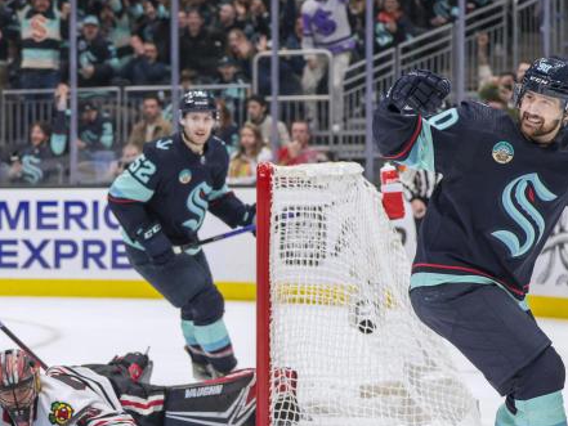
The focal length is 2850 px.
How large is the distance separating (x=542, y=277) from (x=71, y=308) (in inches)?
119

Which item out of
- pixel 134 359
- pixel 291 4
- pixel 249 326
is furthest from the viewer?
pixel 291 4

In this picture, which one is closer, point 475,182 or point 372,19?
point 475,182

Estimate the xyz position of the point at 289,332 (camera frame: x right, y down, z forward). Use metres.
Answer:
(0.02, 0.39, 9.37)

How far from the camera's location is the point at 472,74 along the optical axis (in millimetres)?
17953

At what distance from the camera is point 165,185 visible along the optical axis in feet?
35.3

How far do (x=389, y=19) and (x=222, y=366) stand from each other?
765cm

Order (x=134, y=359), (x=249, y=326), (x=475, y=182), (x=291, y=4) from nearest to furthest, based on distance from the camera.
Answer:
(x=475, y=182) < (x=134, y=359) < (x=249, y=326) < (x=291, y=4)

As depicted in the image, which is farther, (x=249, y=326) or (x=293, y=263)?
(x=249, y=326)

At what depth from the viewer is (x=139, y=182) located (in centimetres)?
1060

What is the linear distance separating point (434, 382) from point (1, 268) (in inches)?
411

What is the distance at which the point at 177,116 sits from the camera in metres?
18.8

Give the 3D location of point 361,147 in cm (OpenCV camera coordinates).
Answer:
(50, -42, 1834)

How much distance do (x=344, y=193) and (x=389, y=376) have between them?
0.95 meters

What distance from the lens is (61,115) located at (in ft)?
62.8

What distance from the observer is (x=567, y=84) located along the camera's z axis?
23.7ft

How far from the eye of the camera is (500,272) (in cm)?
742

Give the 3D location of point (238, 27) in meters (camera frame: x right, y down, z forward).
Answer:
(-0.30, -1.22, 18.77)

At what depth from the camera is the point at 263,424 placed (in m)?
8.75

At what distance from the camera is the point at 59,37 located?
19349mm

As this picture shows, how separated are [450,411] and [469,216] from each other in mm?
2000

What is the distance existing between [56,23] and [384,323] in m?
10.2
